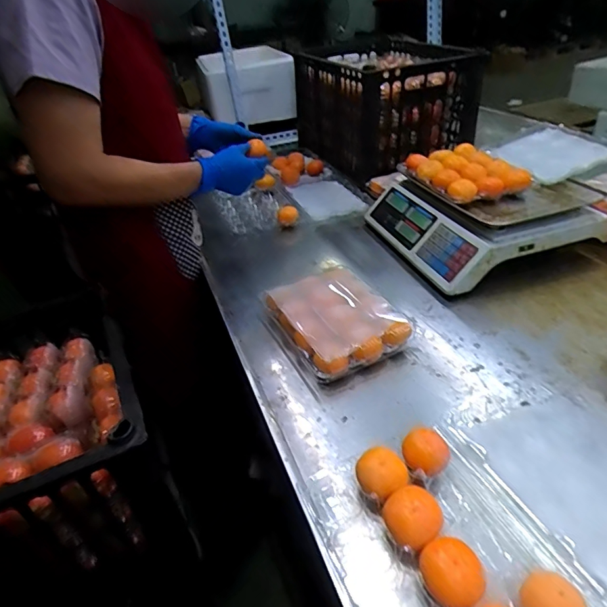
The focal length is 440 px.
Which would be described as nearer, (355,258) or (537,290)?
(537,290)

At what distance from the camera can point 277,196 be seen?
1.072 m

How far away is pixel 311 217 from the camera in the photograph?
98.3cm

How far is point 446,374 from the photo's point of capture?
589mm

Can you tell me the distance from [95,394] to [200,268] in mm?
356

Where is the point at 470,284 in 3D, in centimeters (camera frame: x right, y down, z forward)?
(26.7, -3.1, 69.8)

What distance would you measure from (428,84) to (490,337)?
65.3 cm

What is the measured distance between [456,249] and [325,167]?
0.570m

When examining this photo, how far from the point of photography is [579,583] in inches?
14.77

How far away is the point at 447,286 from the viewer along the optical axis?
70.3cm

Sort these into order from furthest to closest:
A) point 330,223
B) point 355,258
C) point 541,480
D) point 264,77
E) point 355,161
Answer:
point 264,77, point 355,161, point 330,223, point 355,258, point 541,480

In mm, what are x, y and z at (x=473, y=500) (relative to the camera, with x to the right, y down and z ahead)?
(171, 197, 437)

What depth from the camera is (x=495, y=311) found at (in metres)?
0.688

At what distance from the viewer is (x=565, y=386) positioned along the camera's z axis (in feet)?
1.818

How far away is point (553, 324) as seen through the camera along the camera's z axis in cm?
65.2

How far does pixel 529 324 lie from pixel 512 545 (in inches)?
13.73

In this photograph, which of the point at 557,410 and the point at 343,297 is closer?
the point at 557,410

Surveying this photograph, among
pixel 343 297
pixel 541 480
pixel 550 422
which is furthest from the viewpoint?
pixel 343 297

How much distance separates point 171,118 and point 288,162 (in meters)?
0.440

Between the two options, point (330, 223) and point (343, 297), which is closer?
point (343, 297)

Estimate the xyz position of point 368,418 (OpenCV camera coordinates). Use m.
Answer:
(0.081, 0.143, 0.543)

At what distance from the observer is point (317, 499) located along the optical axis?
0.458 m

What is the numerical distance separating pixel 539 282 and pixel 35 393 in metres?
0.785
